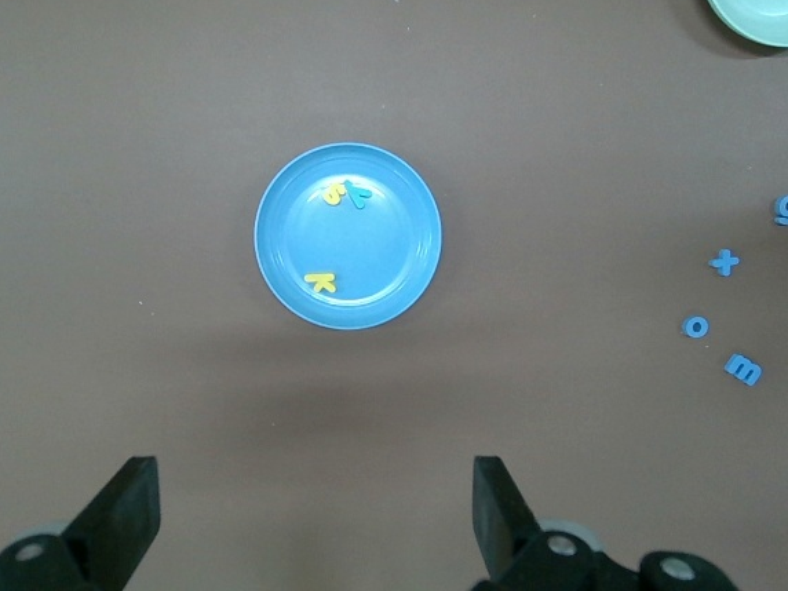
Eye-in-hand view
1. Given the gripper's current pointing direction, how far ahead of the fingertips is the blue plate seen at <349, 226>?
around 42.4 cm
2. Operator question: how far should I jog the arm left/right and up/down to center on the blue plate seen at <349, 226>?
right: 0.7 cm and up: 6.9 cm
